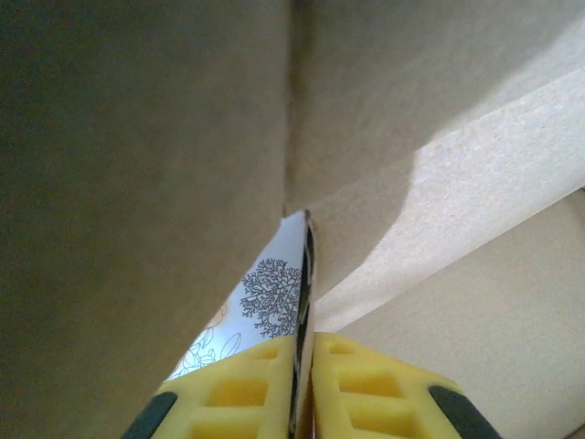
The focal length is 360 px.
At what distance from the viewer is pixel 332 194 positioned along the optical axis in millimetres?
83

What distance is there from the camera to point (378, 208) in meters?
0.100

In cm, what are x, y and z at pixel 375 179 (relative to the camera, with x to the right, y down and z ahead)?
(2.0, -1.0, 8.8)

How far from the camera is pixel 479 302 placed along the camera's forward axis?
0.863 ft

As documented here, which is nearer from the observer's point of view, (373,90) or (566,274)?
(373,90)

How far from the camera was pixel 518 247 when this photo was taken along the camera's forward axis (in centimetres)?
27.5

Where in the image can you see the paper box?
[138, 183]

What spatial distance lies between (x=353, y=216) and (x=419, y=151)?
0.077 feet

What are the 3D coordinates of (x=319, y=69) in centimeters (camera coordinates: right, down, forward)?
(0.4, -2.4, 5.6)

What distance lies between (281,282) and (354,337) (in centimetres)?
6.3

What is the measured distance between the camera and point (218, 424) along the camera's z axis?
59 millimetres

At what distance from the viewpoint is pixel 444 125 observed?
8.7 cm

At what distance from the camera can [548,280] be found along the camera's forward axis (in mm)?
273

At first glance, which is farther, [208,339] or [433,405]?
[208,339]

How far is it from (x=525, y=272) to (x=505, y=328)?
0.047 meters

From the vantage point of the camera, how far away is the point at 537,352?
0.859ft

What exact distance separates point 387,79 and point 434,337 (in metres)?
0.234

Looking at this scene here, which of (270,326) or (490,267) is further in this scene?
(490,267)
